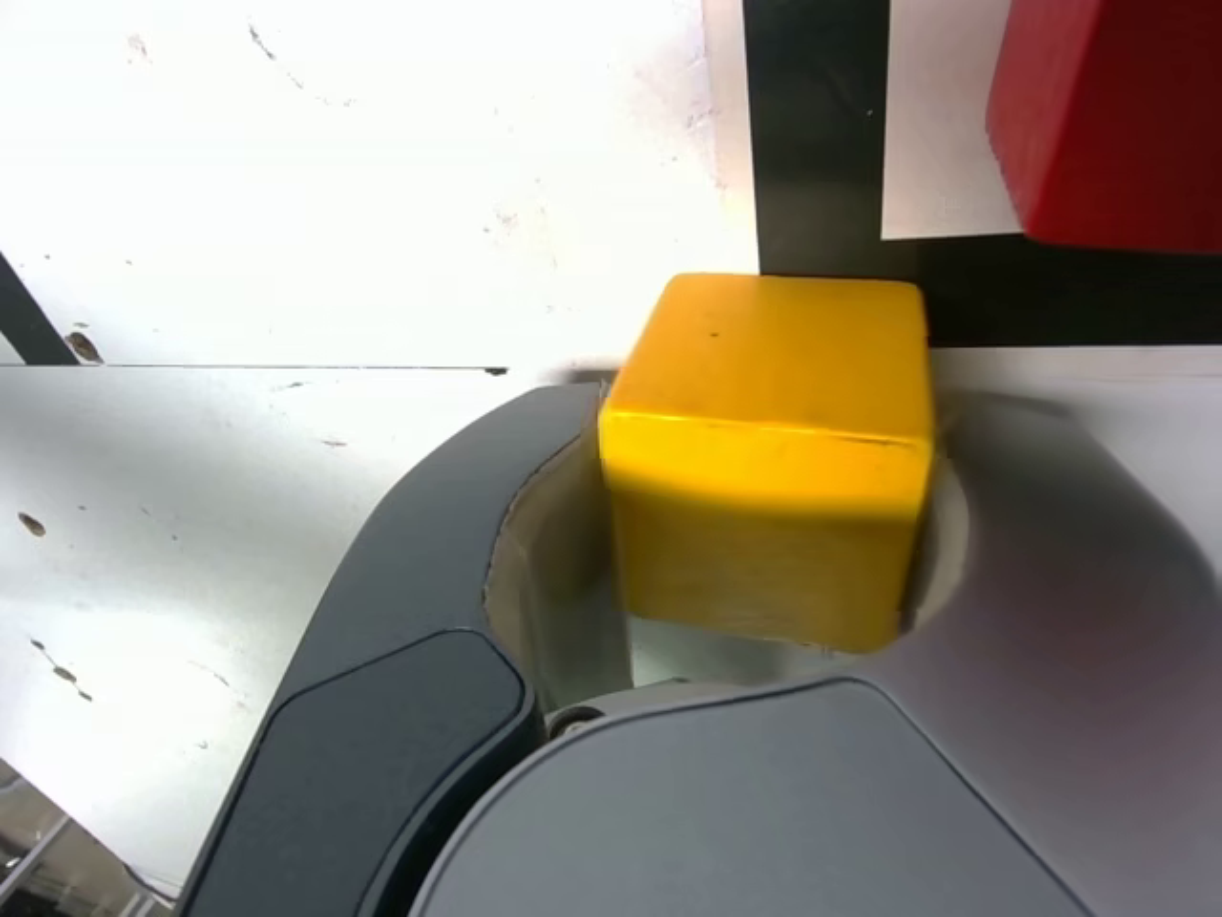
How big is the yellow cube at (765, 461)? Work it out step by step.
Physical size ≈ 5.4 cm
Endpoints: (758, 636), (773, 277)
Size in the image = √((773 − 758)² + (636 − 277)²) = 359 px
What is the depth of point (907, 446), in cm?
8.5
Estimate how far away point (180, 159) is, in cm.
13.8
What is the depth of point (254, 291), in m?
0.152
